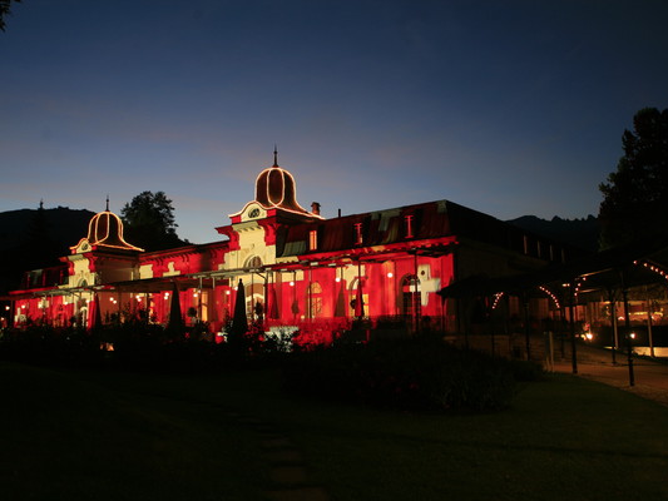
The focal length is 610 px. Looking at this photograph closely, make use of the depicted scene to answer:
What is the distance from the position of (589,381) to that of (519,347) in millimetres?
9251

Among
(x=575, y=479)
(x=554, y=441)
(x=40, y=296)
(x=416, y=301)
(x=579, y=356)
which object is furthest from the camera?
(x=40, y=296)

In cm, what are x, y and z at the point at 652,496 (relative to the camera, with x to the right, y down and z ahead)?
(301, 233, 571)

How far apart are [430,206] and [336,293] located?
693 cm

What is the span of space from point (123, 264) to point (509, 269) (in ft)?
94.2

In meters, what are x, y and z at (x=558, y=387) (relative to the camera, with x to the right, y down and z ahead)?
(5.40, 3.30, 14.55)

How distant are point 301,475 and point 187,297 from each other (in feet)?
117

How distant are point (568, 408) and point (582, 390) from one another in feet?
10.8

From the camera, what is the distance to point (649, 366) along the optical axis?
20280 mm

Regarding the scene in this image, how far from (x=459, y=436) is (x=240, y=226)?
95.5 ft

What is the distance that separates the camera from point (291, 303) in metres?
34.2

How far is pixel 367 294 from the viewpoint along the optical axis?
31.6 metres

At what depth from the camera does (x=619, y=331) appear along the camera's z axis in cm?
3342

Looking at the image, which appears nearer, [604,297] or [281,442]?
[281,442]

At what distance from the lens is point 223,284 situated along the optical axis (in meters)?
38.7

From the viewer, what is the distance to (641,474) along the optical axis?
647cm

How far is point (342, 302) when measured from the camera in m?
26.9

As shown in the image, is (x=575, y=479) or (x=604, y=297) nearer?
(x=575, y=479)

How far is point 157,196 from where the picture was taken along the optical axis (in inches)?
2721

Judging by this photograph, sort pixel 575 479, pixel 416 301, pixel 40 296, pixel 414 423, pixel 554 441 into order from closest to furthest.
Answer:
pixel 575 479, pixel 554 441, pixel 414 423, pixel 416 301, pixel 40 296

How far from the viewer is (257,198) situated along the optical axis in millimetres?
37108

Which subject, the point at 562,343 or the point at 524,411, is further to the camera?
the point at 562,343

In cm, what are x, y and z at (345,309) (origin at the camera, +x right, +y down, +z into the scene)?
(55, 289, 2940)
